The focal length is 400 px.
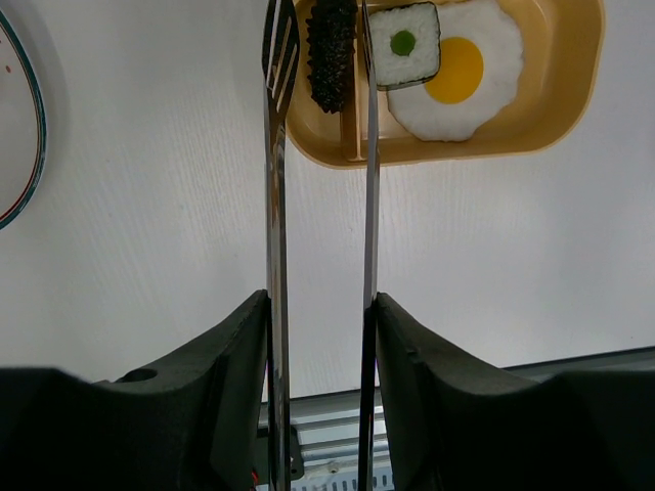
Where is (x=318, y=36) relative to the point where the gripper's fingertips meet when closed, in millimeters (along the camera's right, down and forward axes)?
(-4, -133, 63)

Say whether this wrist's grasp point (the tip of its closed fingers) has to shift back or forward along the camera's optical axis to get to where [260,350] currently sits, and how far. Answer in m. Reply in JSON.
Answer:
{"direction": "back", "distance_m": 0.027}

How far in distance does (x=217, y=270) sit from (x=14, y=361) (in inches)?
7.69

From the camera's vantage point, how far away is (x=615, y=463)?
0.101ft

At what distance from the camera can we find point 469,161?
29.3 centimetres

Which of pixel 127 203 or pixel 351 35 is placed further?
pixel 127 203

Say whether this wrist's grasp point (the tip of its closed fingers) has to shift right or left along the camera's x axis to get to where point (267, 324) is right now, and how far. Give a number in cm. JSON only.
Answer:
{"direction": "left", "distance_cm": 1.9}

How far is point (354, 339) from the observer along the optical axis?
0.352 metres

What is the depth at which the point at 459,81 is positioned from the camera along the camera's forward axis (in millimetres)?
257

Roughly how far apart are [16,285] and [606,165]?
18.28 inches

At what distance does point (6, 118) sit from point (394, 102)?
24.7 centimetres

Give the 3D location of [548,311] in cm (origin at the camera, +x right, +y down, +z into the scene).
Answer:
(19.8, 5.6, 35.8)

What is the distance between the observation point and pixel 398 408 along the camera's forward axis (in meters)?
0.101

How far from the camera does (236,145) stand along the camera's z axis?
0.904 feet

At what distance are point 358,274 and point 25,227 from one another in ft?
0.823

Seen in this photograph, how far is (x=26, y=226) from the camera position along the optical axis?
0.286 meters

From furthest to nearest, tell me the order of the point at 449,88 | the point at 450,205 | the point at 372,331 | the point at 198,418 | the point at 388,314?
1. the point at 450,205
2. the point at 449,88
3. the point at 372,331
4. the point at 388,314
5. the point at 198,418

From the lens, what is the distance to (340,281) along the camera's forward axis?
0.327 m

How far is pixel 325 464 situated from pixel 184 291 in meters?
0.243

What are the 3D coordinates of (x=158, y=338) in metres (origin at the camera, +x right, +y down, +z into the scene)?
(-0.144, 0.075, 0.335)

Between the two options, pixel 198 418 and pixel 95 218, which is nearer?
pixel 198 418

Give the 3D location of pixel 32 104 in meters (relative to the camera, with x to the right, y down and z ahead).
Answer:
(-0.183, -0.089, 0.243)

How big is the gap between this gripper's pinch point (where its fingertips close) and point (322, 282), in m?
0.177

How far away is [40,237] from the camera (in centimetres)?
29.1

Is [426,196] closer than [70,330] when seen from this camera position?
Yes

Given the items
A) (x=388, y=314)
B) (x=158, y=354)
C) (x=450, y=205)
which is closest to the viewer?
(x=388, y=314)

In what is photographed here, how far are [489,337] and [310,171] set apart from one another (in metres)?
0.225
